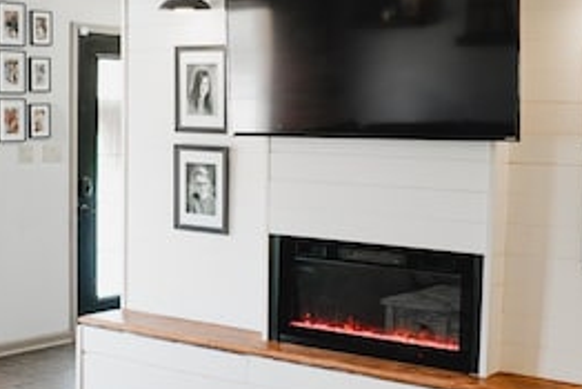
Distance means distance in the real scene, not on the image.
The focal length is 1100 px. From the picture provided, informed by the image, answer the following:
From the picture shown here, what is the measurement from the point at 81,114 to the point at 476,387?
386 centimetres

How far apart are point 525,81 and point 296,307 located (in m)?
1.40

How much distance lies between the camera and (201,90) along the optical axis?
5118 millimetres

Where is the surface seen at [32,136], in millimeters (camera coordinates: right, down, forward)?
(-1587, -353, 6783)

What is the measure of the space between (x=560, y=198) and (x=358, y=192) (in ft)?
2.72

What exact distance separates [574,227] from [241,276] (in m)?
1.64

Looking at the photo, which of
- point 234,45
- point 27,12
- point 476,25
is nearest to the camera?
point 476,25

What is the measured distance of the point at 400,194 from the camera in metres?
4.35

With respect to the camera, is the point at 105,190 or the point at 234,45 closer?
the point at 234,45

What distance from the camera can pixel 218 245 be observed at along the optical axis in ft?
16.8

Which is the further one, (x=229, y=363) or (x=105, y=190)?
(x=105, y=190)

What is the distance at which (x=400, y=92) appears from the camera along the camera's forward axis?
423 cm

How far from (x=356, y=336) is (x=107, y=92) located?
3.34m

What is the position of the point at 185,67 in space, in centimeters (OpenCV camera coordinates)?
(-49, -59, 516)

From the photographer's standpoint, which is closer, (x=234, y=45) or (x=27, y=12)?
(x=234, y=45)

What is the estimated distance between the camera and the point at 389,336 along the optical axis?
4474 millimetres

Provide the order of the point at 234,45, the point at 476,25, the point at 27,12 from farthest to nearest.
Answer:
the point at 27,12 → the point at 234,45 → the point at 476,25

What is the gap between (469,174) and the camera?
4.16m

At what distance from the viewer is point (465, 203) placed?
4174mm

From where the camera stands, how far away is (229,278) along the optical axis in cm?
510

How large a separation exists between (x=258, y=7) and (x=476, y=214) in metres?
1.30

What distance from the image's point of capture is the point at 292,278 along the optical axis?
15.6ft

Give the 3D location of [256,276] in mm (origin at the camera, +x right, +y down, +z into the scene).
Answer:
(-156, 375, 5004)
